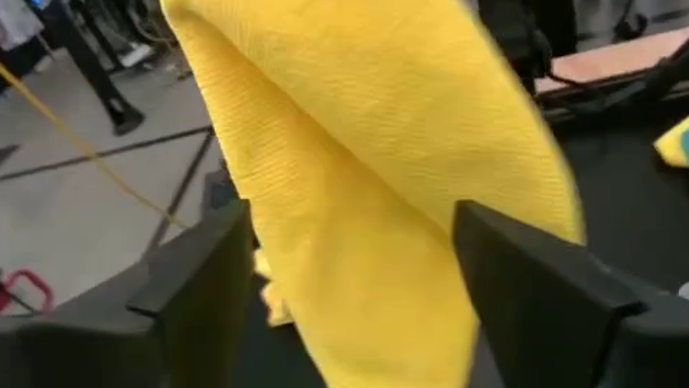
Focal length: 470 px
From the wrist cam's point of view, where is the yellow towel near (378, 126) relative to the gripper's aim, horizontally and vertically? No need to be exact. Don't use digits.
One centimetre to the right, two centimetres up
